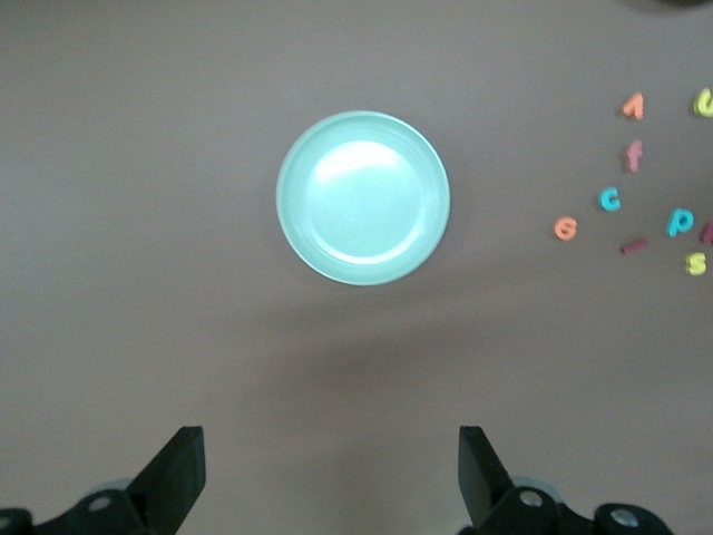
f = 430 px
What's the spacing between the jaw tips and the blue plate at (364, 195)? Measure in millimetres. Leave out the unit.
379
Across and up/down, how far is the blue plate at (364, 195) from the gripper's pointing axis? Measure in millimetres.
right 15 / up 122
